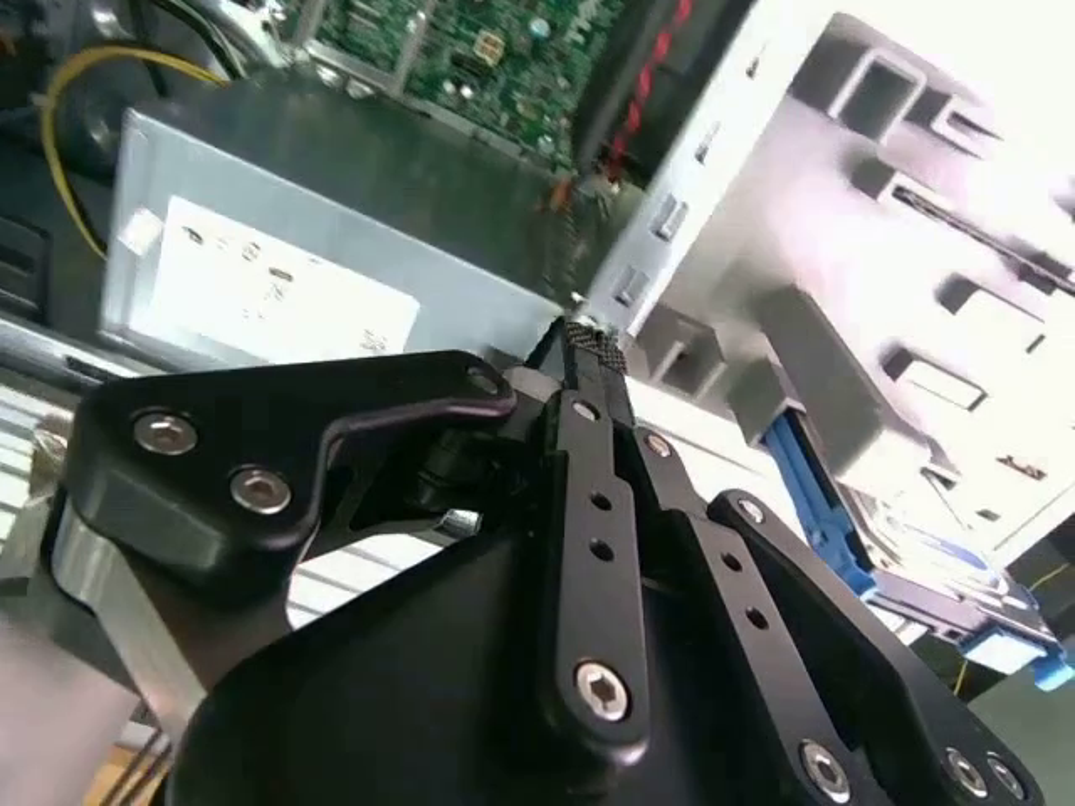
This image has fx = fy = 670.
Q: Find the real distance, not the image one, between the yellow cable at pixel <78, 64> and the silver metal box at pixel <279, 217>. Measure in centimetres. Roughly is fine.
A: 16 cm
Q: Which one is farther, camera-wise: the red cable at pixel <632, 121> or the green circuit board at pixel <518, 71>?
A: the green circuit board
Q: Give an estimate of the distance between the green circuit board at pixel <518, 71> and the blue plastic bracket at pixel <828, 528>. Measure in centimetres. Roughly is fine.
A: 25 cm
